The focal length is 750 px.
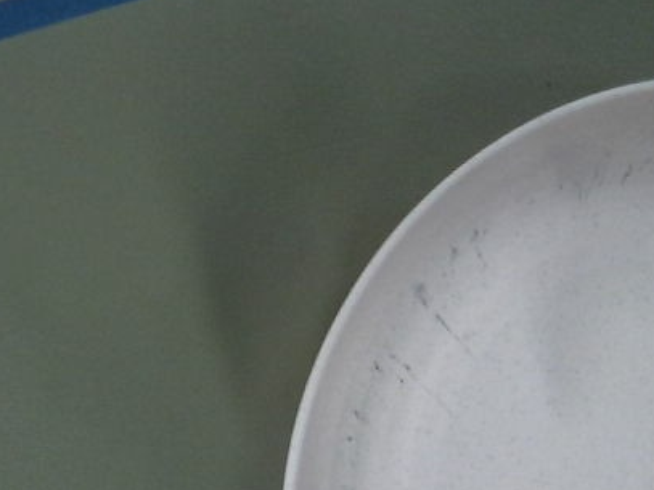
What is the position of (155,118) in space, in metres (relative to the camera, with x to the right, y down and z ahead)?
(-0.047, -0.035, 0.202)

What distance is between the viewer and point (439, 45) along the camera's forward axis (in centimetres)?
21.8

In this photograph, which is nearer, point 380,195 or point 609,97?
point 609,97

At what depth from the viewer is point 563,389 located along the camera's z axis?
0.211m

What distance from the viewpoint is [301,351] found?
0.686ft

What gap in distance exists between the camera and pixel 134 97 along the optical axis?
20.1 centimetres

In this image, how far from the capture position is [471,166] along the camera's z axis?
0.188m

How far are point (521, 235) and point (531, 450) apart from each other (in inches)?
2.33

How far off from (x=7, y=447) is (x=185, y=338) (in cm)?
5.6

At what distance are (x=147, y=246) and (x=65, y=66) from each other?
2.08 inches

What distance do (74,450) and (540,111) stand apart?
16.3 cm

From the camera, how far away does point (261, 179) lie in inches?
8.17

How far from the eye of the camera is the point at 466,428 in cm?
20.5

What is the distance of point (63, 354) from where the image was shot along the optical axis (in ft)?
0.643

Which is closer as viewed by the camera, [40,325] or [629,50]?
[40,325]

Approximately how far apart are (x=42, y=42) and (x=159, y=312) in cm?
7.9

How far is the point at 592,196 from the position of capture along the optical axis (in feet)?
0.688

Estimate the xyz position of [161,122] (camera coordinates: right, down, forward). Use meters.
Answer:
(-0.045, -0.033, 0.202)

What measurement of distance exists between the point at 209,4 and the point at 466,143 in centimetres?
8.2

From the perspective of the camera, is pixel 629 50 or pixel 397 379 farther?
pixel 629 50

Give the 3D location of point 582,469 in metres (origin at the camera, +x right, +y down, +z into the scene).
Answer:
(0.070, 0.062, 0.211)
